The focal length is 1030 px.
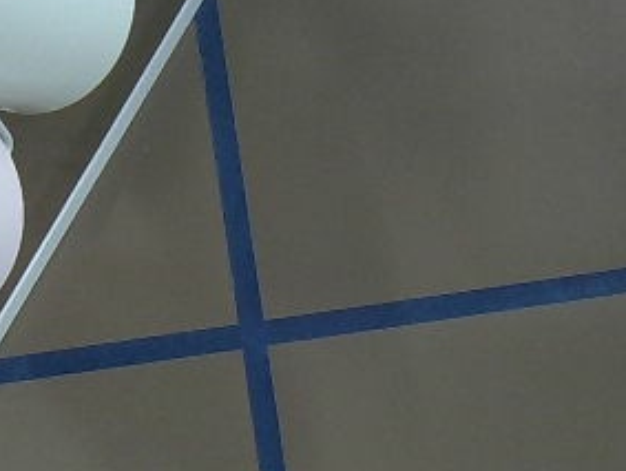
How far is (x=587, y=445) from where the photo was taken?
15.43 inches

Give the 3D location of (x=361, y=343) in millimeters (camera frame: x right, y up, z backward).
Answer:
(19, -42, -399)

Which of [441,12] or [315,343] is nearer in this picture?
[315,343]

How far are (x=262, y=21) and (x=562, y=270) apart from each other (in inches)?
6.12

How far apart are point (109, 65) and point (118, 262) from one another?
9.9cm

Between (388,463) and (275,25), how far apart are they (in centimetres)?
18.0

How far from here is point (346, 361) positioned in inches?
15.64

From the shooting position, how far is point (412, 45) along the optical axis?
42.3 cm

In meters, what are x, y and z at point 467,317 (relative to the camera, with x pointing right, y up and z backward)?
(0.061, -0.032, -0.402)

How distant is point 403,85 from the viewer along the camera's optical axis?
420 millimetres

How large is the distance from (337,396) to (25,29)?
18.1cm

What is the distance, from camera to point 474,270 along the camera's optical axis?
0.41 meters

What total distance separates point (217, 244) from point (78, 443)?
0.09 meters

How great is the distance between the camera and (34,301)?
400 mm

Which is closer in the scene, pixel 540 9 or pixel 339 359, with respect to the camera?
pixel 339 359

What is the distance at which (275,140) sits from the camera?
0.41 m

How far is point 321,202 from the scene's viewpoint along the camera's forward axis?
0.41m

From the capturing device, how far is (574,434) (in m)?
0.39

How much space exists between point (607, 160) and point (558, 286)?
0.06 meters

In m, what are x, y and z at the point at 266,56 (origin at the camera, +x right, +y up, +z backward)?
(-0.018, 0.071, -0.422)
